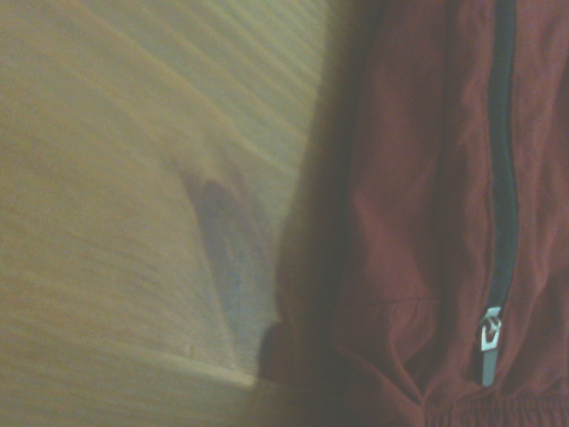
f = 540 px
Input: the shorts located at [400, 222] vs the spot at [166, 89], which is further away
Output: Measured from the camera, the farther of the shorts located at [400, 222] and the spot at [166, 89] is the shorts located at [400, 222].
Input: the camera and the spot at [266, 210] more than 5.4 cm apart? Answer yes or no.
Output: Yes.
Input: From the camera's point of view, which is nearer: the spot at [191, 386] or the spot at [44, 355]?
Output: In the comparison between the spot at [191, 386] and the spot at [44, 355], the closer to the camera is the spot at [44, 355].
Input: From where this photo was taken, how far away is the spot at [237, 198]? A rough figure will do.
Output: The distance from the camera to the spot at [237, 198] is 12 cm.
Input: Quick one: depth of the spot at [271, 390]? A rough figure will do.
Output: The spot at [271, 390] lies at roughly 14 cm from the camera.
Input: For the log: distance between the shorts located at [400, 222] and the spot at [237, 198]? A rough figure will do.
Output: The vector from the shorts located at [400, 222] to the spot at [237, 198] has a length of 4 cm.
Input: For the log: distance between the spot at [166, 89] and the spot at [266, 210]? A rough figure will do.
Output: Straight-line distance, the spot at [166, 89] to the spot at [266, 210]: 4 cm.
